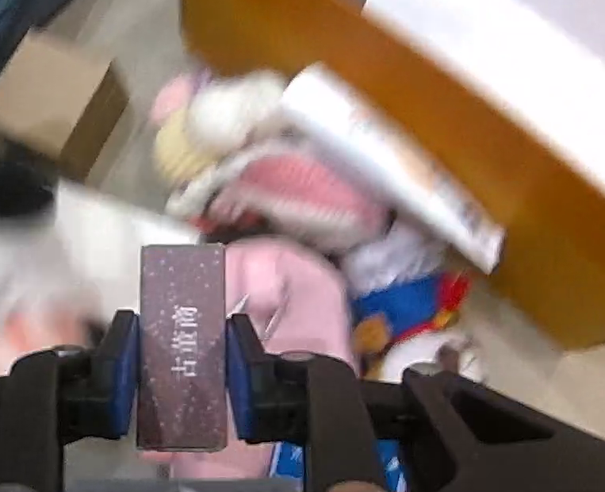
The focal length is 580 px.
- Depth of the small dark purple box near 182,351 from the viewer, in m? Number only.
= 0.135
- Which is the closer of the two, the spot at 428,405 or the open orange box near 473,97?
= spot at 428,405
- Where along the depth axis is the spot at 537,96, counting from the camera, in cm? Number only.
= 36.9
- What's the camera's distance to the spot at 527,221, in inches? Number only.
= 9.9
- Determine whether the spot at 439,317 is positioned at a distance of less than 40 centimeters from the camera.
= Yes.
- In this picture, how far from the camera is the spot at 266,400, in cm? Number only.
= 9.7
